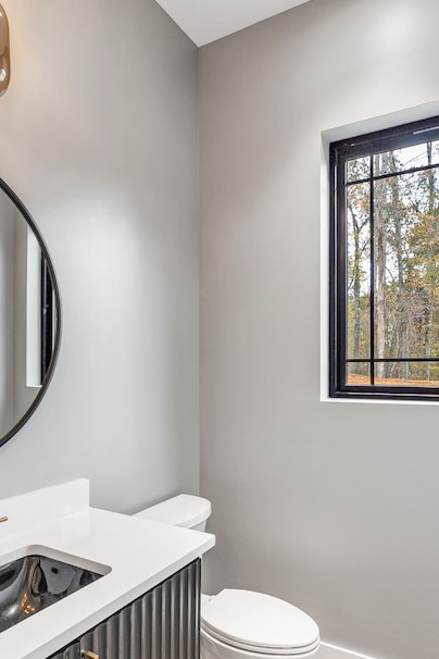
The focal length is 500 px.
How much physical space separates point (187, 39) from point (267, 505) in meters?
2.18

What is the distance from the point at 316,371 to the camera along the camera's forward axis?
214 cm

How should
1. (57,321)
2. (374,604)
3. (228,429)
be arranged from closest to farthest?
1. (57,321)
2. (374,604)
3. (228,429)

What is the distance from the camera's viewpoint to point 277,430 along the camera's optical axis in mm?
2216

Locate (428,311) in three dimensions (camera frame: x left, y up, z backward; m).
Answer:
(-0.82, 0.06, -2.07)

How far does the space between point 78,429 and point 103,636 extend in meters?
0.82

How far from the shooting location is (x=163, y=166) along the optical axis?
2.24 meters

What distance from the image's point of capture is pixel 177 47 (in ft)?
7.87

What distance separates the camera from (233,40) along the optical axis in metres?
2.47

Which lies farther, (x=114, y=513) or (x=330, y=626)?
(x=330, y=626)

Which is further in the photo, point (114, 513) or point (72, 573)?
point (114, 513)

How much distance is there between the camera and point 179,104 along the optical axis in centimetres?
239

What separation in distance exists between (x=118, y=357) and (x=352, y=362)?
39.2 inches

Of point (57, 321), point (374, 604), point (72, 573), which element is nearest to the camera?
point (72, 573)

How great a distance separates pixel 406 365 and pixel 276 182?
37.8 inches

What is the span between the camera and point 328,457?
2.10 meters

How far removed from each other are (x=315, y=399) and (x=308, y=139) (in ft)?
3.59

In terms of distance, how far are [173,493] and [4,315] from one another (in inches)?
45.9

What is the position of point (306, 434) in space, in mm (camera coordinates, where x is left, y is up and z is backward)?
(-371, -454, -2152)

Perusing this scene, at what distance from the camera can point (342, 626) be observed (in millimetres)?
2017

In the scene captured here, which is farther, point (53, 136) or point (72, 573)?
point (53, 136)

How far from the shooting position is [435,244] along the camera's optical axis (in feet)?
6.82

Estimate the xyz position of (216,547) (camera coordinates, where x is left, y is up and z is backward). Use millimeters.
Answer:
(13, -1042, -2321)
